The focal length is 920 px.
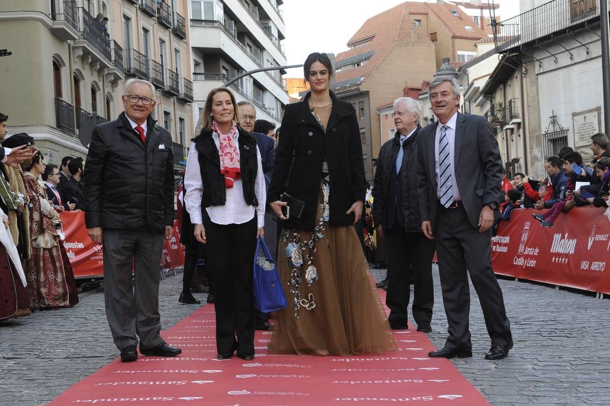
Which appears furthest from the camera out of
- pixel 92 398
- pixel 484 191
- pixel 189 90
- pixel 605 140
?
pixel 189 90

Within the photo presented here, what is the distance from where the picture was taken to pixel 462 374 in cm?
623

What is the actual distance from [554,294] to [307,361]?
7075 mm

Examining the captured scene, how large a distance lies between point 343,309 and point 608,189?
6361 mm

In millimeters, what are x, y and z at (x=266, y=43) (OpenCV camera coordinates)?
(-2899, -11940, 68633)

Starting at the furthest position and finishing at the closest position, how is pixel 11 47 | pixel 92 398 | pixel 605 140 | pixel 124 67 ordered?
pixel 124 67 > pixel 11 47 > pixel 605 140 > pixel 92 398

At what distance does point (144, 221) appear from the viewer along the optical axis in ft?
23.6

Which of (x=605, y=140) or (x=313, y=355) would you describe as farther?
(x=605, y=140)

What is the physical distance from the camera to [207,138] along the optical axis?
7.33 meters

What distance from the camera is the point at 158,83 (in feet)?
137

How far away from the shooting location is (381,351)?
7.28m

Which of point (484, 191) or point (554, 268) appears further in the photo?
point (554, 268)

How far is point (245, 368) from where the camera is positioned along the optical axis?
21.7ft

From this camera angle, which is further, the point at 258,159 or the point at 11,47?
the point at 11,47

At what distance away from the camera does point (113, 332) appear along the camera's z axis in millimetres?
7161

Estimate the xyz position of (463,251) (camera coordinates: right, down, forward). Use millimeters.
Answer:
(1234, 378, 7114)

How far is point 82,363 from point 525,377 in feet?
11.0

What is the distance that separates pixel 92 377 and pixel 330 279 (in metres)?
2.00

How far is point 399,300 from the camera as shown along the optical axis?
8.93 meters

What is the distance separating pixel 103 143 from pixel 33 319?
4.19m

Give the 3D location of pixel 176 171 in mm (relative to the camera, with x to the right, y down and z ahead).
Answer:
(-5869, -1430, 41826)

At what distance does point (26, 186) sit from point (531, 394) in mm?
7805

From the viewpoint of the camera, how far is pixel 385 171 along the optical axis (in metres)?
9.23
